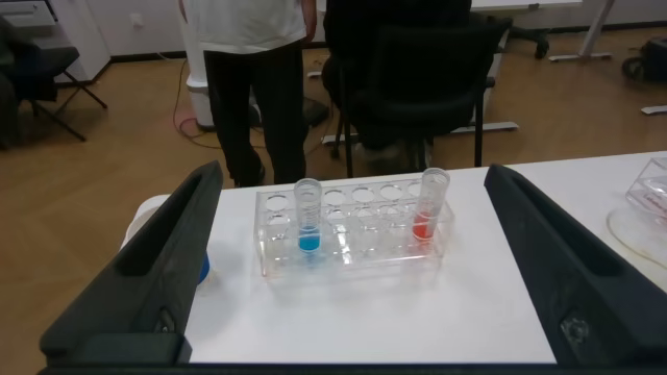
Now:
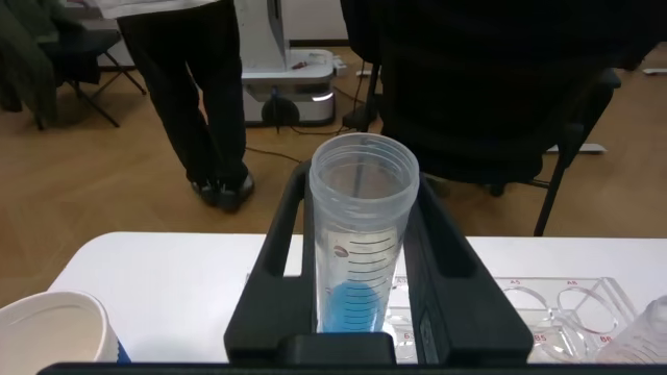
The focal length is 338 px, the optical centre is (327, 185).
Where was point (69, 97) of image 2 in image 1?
[26, 116]
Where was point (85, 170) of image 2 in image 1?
[60, 183]
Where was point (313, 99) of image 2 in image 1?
hidden
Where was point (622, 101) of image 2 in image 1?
[532, 85]
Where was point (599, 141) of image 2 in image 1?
[513, 119]
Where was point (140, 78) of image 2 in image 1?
[100, 93]
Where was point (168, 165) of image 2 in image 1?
[141, 171]
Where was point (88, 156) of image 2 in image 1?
[60, 171]
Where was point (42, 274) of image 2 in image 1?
[38, 278]
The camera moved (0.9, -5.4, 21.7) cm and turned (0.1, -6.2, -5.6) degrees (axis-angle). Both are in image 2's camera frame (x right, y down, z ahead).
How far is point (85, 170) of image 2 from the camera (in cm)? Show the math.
Match in image 1: (60, 183)
Lens distortion: small
Corrected for the turn = (60, 183) rotated by (-0.1, 6.2, 5.6) degrees = (116, 161)
Disparity in x = 116 - 85 = 31 px
Pixels from centre = 116 - 327 = -211 px
Depth = (focal length * move right - pixels from centre * move ahead) / disparity = (338 * 0.9 - (-211) * 21.7) / 31 = (304.2 - (-4578.7)) / 31 = 4882.9 / 31 = 157.5 cm
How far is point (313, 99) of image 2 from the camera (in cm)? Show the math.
Match in image 1: hidden, so can't triangulate
Estimated depth: about 177.4 cm
